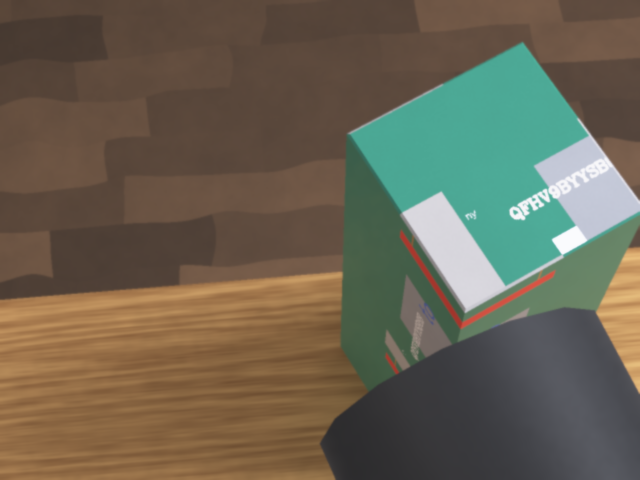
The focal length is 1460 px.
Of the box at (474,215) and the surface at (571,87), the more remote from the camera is the surface at (571,87).
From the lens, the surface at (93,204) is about 1656 mm away.
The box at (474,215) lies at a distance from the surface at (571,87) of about 1300 mm.
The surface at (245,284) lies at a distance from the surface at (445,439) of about 373 mm.
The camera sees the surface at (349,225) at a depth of 519 mm.
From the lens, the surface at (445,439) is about 298 mm away.
